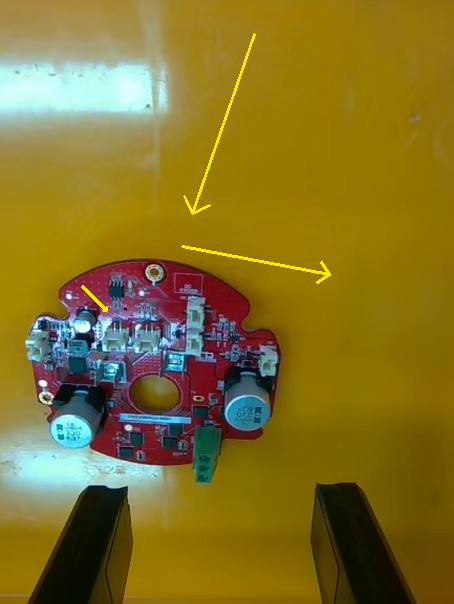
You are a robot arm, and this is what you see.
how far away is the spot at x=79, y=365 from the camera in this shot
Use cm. 15.1 cm
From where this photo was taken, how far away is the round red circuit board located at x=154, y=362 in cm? 15.2 cm
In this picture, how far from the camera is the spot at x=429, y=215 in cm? 14.6 cm
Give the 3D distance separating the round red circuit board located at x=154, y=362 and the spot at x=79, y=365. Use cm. 2.8 cm
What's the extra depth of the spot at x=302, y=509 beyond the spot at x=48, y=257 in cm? 3.2 cm
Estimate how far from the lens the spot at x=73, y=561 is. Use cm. 7.9 cm
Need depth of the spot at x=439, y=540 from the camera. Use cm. 18.7 cm
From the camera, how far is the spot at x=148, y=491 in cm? 17.8 cm
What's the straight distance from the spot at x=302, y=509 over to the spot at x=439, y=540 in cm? 6.7 cm
